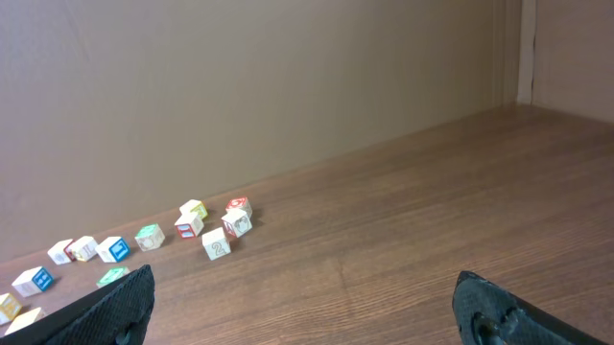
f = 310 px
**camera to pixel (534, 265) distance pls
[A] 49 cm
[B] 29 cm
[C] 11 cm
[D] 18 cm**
B

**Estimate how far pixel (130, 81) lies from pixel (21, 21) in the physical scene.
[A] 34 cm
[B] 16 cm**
B

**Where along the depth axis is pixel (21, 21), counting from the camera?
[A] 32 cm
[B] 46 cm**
B

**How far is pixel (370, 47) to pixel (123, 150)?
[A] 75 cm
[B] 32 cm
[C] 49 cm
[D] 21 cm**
C

